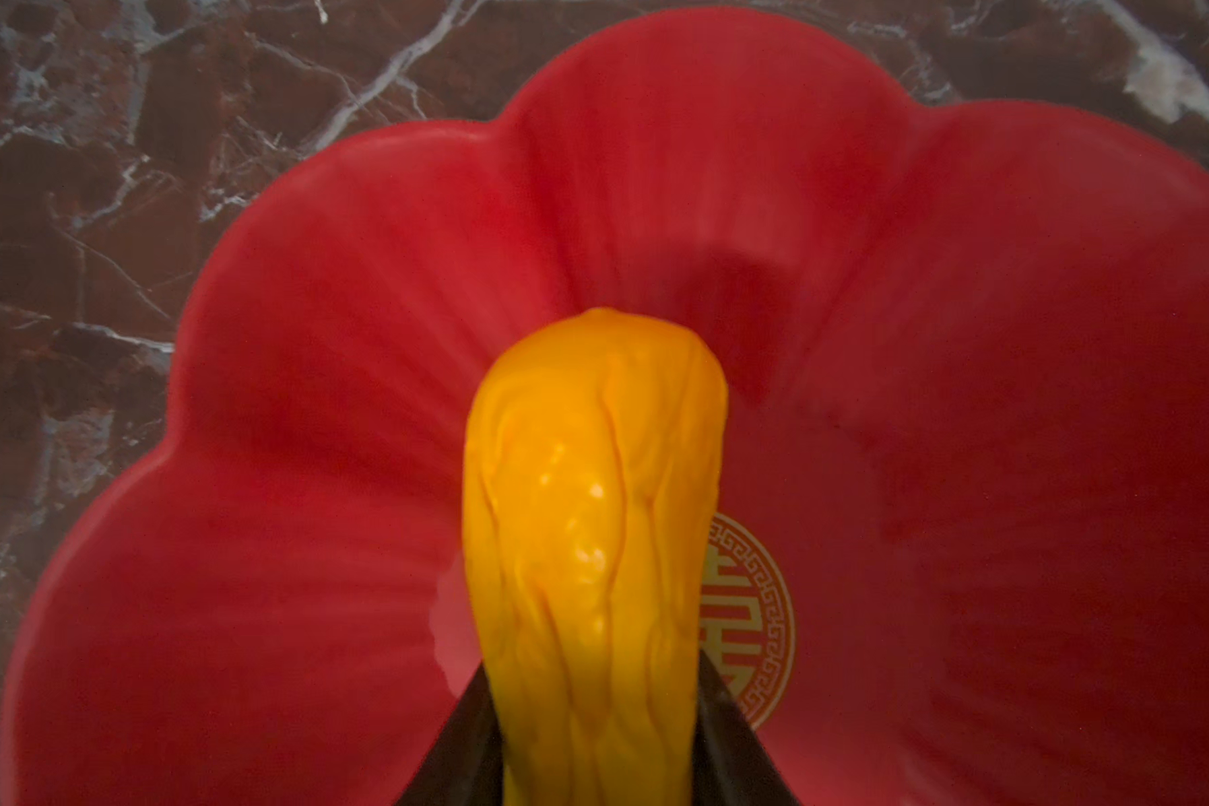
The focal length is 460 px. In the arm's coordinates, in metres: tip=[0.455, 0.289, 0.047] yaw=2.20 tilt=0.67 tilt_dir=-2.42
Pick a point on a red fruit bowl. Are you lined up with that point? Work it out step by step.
Red fruit bowl: pixel (939, 314)
Going straight down, the gripper lands at: (584, 666)
Error right in the picture ≈ 0.085 m
Error up in the picture ≈ 0.072 m
Picture right, in the arm's axes = (cos(yaw), sin(yaw)) = (cos(2.20), sin(2.20)) = (-0.589, 0.808)
Picture up, in the arm's axes = (-sin(yaw), cos(yaw)) = (-0.808, -0.589)
Move = error right × picture right + error up × picture up = 0.085 × (-0.589, 0.808) + 0.072 × (-0.808, -0.589) = (-0.108, 0.026) m
Goal = tip + move = (0.455, 0.289) + (-0.108, 0.026) = (0.347, 0.315) m
Length of the move = √((-0.108)² + 0.026²) = 0.111 m
Lined up (within 0.02 m)? 0.111 ≥ 0.02, so no
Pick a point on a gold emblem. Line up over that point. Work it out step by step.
Gold emblem: pixel (752, 615)
Going straight down, the gripper lands at: (584, 666)
Error right in the picture ≈ 0.043 m
Error up in the picture ≈ 0.003 m
Picture right, in the arm's axes = (cos(yaw), sin(yaw)) = (cos(2.20), sin(2.20)) = (-0.589, 0.808)
Picture up, in the arm's axes = (-sin(yaw), cos(yaw)) = (-0.808, -0.589)
Move = error right × picture right + error up × picture up = 0.043 × (-0.589, 0.808) + 0.003 × (-0.808, -0.589) = (-0.028, 0.033) m
Goal = tip + move = (0.455, 0.289) + (-0.028, 0.033) = (0.427, 0.322) m
Length of the move = √((-0.028)² + 0.033²) = 0.043 m
Already lined up (within 0.02 m)? 0.043 ≥ 0.02, so no
